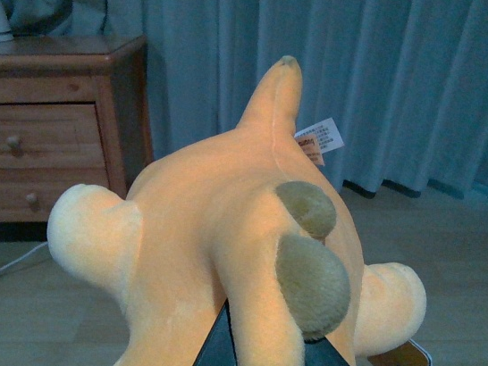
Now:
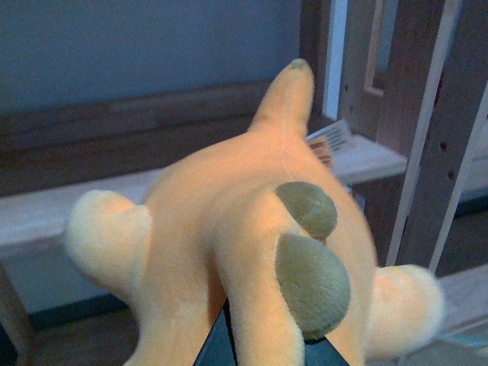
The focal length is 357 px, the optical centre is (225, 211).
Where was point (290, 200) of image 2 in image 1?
moved
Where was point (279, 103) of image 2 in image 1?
moved
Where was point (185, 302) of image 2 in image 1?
moved
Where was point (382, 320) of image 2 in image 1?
moved
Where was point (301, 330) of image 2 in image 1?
on the gripper
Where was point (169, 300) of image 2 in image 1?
moved
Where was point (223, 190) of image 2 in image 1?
moved
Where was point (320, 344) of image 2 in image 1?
on the gripper
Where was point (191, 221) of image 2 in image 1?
moved
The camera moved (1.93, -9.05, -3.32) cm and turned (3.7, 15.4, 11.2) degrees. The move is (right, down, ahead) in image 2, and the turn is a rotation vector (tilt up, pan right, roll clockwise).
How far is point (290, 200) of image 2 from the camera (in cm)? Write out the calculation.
Match in image 1: it moved, so can't triangulate
Estimated depth: about 8.7 cm
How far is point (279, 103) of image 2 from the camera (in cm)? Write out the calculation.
Match in image 1: it moved, so can't triangulate
Estimated depth: about 21.0 cm
